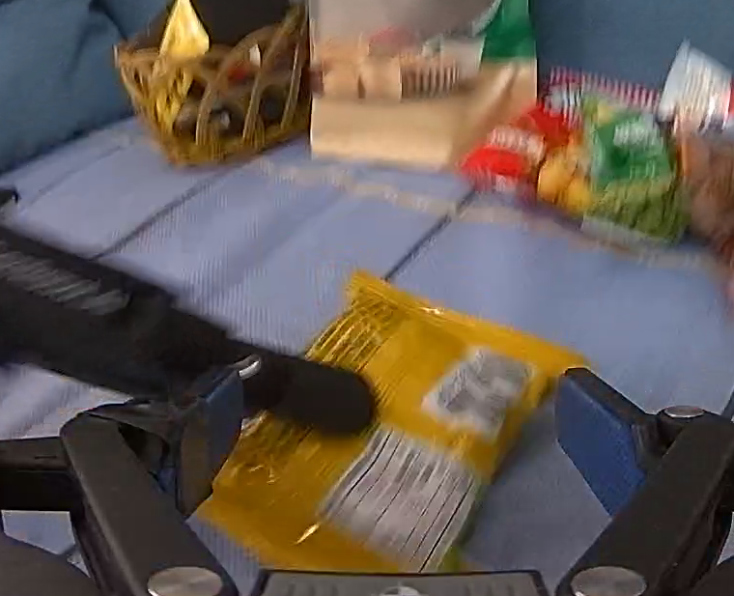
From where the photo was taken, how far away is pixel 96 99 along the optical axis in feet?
1.94

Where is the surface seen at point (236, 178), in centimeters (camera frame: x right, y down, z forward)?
(-8.0, -7.2, 42.9)

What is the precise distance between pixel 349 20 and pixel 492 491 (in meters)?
0.27

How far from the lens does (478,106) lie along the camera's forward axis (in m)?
0.36

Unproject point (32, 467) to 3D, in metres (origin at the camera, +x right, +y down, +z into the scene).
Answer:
(-0.042, 0.022, 0.082)

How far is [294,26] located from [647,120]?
0.25 metres

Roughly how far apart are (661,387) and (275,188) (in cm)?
25.5

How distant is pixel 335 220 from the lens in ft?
1.20

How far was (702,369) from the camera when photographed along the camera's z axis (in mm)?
224

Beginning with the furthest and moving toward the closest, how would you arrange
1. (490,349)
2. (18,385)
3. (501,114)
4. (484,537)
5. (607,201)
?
(501,114)
(18,385)
(607,201)
(490,349)
(484,537)

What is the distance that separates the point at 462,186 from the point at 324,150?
4.01 inches

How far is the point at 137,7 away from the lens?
0.62 meters

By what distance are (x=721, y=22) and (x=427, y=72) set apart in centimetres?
15.6

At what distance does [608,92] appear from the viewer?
0.35 meters

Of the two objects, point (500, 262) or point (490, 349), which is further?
point (500, 262)

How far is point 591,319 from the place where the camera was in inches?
10.32

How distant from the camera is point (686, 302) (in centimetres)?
25.2

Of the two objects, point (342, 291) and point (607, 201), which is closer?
point (607, 201)

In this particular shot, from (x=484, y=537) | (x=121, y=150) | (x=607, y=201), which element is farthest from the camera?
(x=121, y=150)

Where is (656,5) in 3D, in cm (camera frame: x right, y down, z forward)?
(14.9, -14.8, 32.5)

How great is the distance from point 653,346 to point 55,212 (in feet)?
1.27

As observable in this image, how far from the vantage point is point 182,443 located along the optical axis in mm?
96

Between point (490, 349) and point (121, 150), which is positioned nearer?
point (490, 349)
